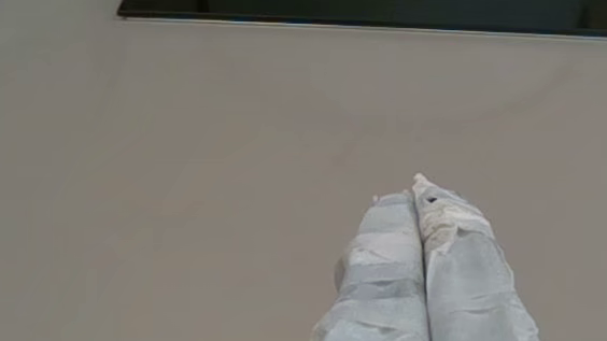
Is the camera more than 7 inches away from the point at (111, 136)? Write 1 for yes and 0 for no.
1
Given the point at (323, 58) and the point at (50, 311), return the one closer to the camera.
point at (50, 311)
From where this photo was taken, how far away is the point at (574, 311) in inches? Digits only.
10.1
